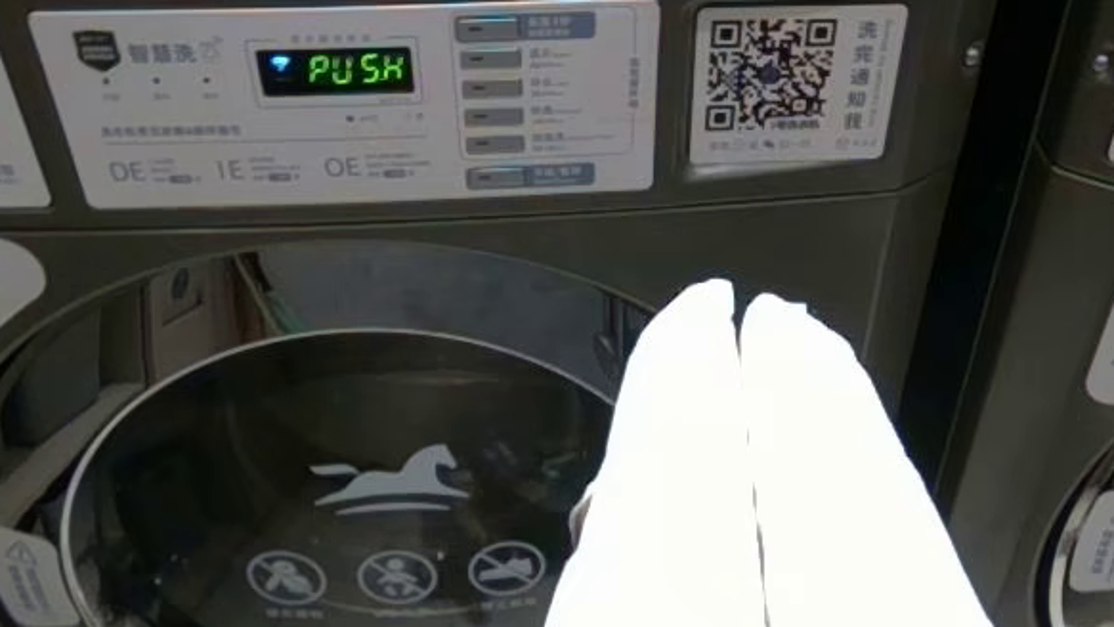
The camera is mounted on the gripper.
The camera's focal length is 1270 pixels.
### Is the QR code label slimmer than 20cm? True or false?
True.

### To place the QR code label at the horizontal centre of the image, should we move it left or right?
Left.

